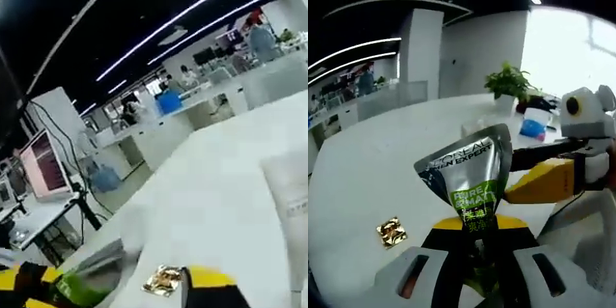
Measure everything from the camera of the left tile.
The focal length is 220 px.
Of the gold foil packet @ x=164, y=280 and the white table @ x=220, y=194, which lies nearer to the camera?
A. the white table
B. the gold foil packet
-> B
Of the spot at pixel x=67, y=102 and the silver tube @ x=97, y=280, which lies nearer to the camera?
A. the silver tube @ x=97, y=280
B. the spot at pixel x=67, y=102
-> A
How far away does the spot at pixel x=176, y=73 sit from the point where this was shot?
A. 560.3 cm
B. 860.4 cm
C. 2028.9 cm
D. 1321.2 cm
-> A
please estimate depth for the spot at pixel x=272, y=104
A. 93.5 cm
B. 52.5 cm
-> A
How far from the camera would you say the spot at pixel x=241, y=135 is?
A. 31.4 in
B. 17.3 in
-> A
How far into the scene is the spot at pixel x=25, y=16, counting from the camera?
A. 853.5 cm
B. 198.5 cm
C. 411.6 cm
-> B
